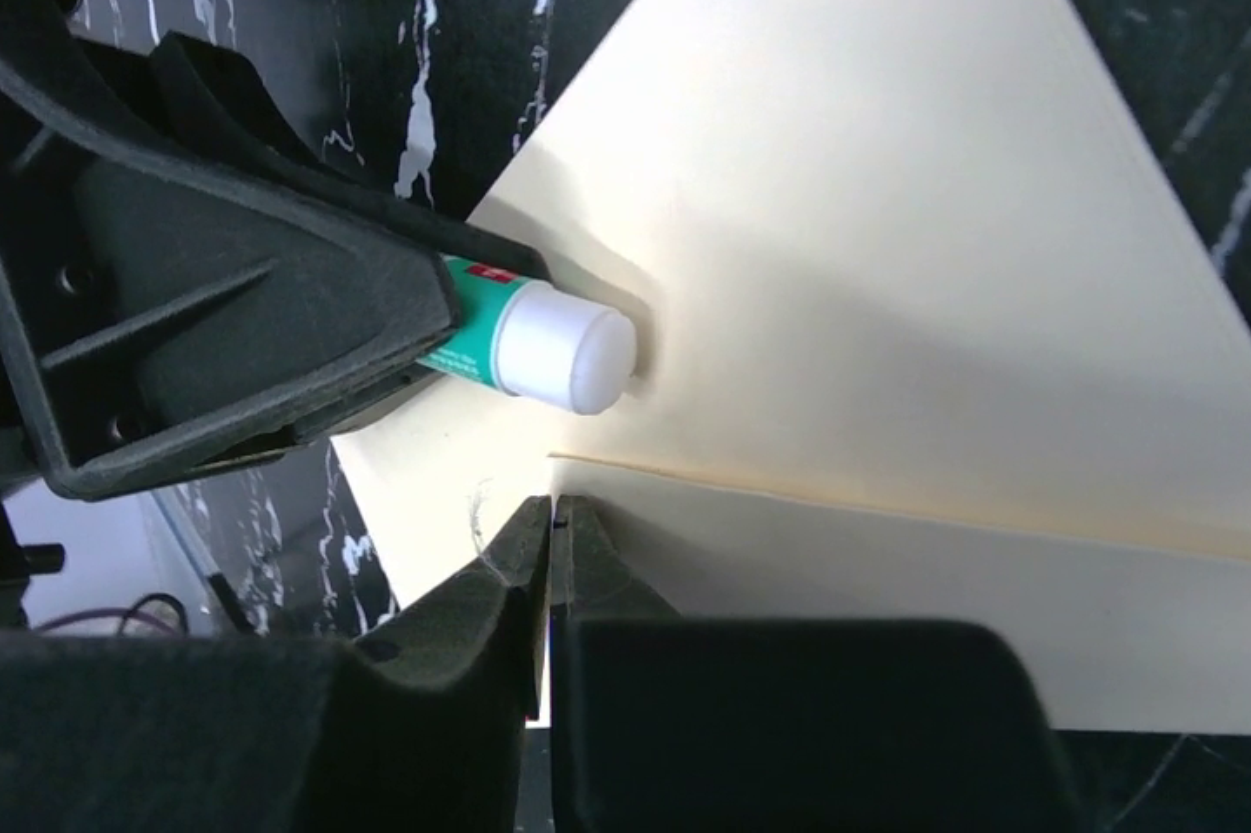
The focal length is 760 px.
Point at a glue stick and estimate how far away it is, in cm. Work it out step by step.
Location: (540, 345)
Edges: (463, 319), (631, 368)
Span in pixels = sqrt((631 - 463)^2 + (368 - 319)^2) = 175 px
Actual span: about 2.8 cm
Distance = focal length * actual span / span in pixels = 760 * 2.8 / 175 = 12.2 cm
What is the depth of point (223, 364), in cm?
13.5
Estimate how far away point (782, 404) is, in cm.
11.0
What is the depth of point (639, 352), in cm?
12.9
